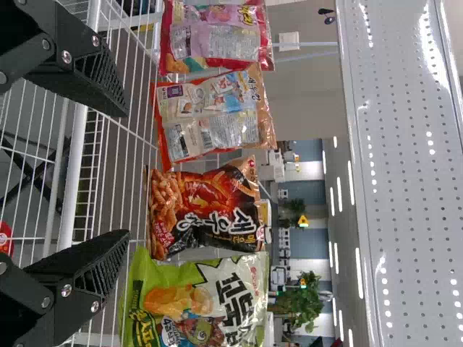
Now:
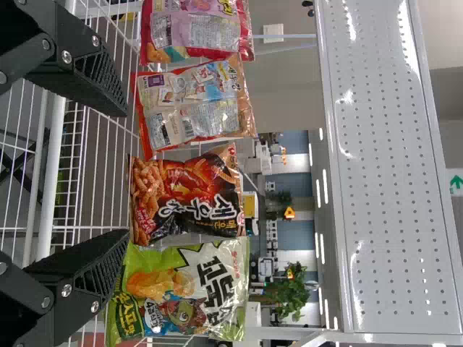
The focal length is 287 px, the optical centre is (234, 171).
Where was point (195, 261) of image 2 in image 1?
[214, 277]
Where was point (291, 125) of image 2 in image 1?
[306, 133]
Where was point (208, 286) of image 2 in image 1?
[227, 305]
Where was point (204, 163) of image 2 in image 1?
[223, 175]
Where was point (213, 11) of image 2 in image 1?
[233, 21]
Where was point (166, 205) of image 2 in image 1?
[184, 219]
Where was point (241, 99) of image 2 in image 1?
[261, 110]
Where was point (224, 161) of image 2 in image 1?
[244, 174]
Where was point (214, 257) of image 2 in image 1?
[233, 274]
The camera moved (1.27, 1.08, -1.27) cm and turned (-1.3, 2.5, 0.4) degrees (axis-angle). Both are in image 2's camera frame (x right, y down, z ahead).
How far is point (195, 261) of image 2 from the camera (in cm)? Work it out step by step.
Same point in image 1: (214, 277)
Lens distortion: small
Corrected for the turn = (214, 277) rotated by (1.3, -2.5, -0.4) degrees = (202, 270)
Parallax in y = 270 - 261 = 9 px, too small to triangulate
Estimated depth ≈ 45.2 cm
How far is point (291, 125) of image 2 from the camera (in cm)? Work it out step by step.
Same point in image 1: (306, 133)
Lens distortion: small
Corrected for the turn = (306, 133) rotated by (1.3, -2.5, -0.4) degrees = (293, 126)
Parallax in x = 293 - 291 = 2 px, too small to triangulate
Estimated depth ≈ 221.3 cm
